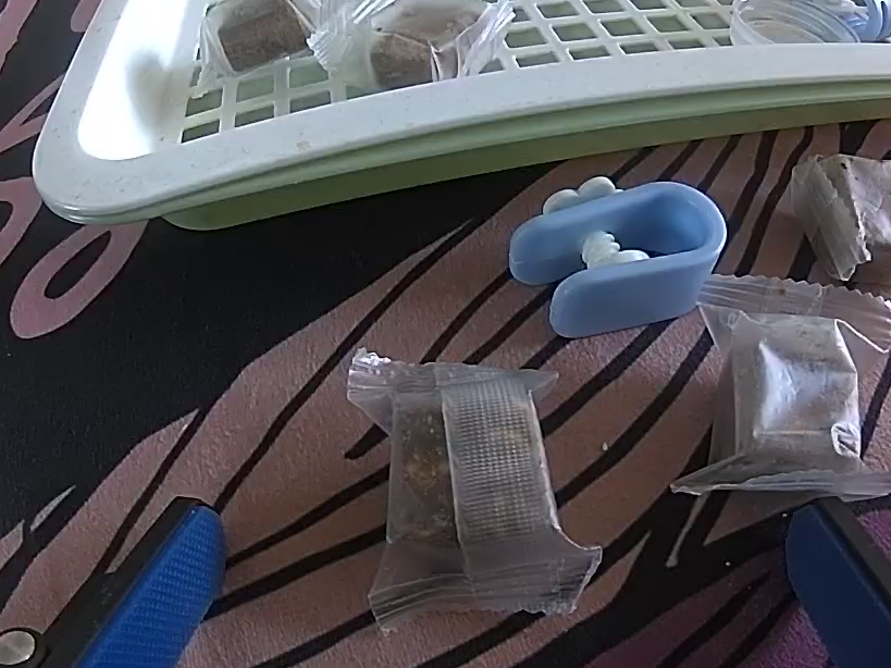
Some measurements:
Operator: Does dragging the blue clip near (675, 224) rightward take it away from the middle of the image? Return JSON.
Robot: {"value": "yes"}
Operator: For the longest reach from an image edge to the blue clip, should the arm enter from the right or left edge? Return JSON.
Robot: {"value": "left"}
